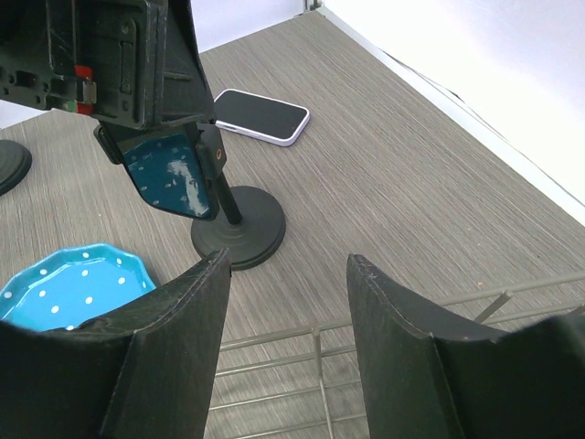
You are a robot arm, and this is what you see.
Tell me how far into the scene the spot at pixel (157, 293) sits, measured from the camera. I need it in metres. 0.097 m
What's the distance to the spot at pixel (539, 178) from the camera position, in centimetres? 44.6 cm
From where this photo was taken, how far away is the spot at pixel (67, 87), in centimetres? 14.6 cm
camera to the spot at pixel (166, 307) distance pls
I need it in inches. 3.4 in
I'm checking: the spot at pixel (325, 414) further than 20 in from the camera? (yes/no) no
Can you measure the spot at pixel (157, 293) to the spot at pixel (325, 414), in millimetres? 274 mm
